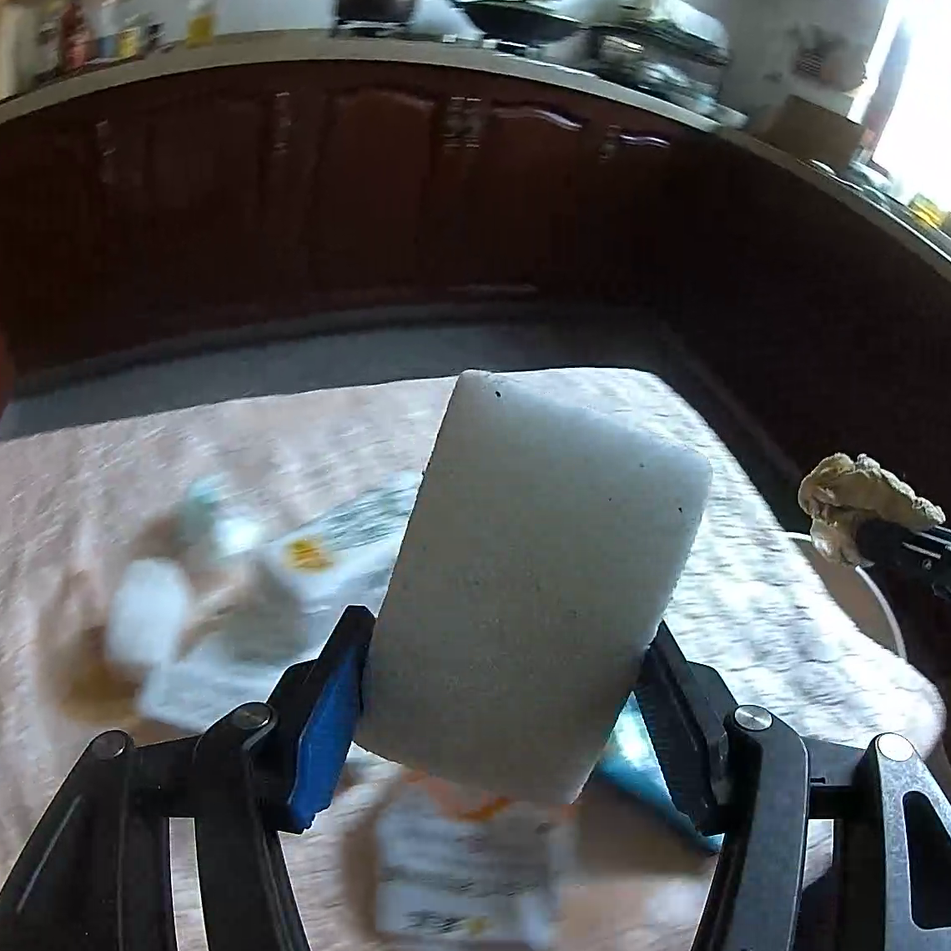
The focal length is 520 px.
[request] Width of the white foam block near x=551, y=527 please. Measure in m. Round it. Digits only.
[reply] 0.05
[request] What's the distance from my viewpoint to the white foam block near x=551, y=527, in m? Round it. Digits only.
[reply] 0.10
